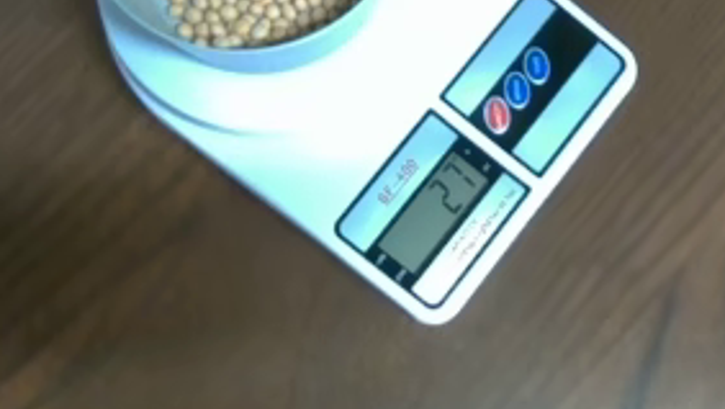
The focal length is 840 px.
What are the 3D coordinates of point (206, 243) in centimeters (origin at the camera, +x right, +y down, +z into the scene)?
(-6.7, 1.8, 37.7)

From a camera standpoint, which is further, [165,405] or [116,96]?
[116,96]

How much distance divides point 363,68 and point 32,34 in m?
0.16

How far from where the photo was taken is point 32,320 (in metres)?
0.37

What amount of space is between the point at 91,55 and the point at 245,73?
93 mm

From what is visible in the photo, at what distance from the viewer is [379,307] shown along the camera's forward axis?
36.3 centimetres

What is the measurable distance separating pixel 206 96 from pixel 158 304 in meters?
0.09

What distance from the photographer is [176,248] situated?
377 millimetres

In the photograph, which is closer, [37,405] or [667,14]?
[37,405]

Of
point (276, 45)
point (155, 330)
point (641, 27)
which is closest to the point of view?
point (276, 45)

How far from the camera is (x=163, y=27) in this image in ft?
1.12

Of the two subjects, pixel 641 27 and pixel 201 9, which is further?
pixel 641 27

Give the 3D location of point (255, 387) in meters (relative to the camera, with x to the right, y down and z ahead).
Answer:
(-0.045, 0.078, 0.358)

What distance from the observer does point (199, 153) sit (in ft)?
1.27

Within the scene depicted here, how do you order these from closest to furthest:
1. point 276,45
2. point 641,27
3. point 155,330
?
point 276,45 < point 155,330 < point 641,27

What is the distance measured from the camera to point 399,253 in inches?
13.75

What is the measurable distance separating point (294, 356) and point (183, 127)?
108 millimetres

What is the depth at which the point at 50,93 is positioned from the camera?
0.40 m

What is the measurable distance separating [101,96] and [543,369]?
0.766 feet

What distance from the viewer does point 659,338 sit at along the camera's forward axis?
35.1 centimetres

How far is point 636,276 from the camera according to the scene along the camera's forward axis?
359 mm

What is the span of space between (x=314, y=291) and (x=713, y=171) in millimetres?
188

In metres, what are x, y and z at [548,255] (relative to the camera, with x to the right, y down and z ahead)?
(0.083, 0.023, 0.364)
